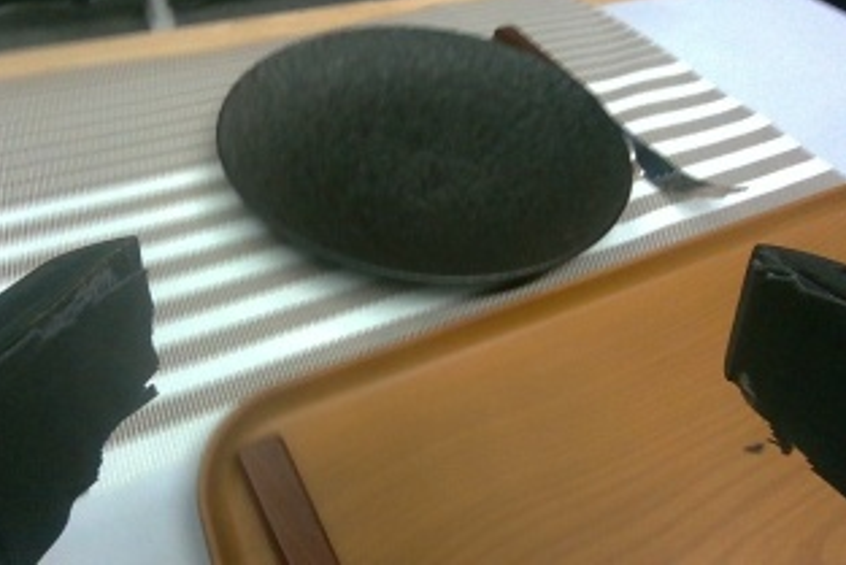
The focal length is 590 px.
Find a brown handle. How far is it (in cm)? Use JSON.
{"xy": [285, 509], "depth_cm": 18.5}
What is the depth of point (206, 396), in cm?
21.3
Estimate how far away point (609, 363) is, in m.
0.23
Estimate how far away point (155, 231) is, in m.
0.27
